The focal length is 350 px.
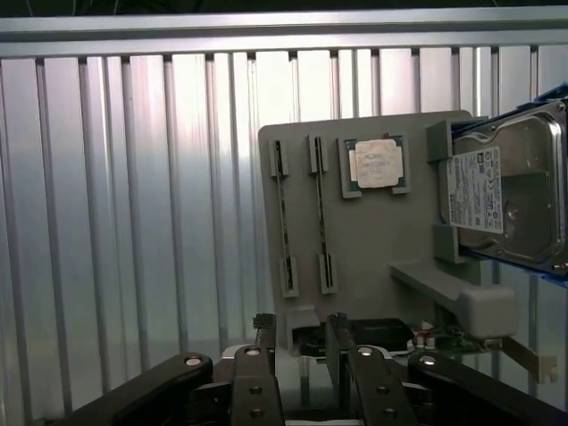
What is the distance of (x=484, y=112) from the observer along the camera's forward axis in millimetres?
345

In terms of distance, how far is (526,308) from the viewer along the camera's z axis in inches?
14.06

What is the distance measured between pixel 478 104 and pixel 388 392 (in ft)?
1.126

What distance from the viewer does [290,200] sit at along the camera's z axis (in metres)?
0.333

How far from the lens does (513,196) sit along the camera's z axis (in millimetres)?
230

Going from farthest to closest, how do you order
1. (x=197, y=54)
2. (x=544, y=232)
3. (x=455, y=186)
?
(x=197, y=54) > (x=455, y=186) > (x=544, y=232)

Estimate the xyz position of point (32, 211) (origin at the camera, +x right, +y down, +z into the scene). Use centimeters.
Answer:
(-24.2, -0.2, 33.4)

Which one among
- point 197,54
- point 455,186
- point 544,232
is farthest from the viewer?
point 197,54

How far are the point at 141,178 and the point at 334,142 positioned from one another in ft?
0.613

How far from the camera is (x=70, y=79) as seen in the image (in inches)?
13.03

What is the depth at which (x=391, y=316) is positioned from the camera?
0.340 m

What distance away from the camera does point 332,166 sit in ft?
1.087

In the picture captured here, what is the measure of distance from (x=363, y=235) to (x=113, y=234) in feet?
0.790

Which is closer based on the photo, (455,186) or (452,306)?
(452,306)

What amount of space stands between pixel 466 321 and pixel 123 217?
30.0 cm

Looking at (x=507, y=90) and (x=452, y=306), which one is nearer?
(x=452, y=306)

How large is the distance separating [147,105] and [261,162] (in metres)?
0.122

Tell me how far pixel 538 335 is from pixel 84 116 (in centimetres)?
50.4

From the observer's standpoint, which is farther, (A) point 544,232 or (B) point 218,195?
(B) point 218,195

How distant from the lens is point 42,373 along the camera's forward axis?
0.340m

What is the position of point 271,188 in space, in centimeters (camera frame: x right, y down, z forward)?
(-1.1, -2.3, 33.1)

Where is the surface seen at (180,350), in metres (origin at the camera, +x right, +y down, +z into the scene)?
(-0.102, 0.136, 0.343)

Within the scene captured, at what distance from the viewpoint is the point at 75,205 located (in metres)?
0.335
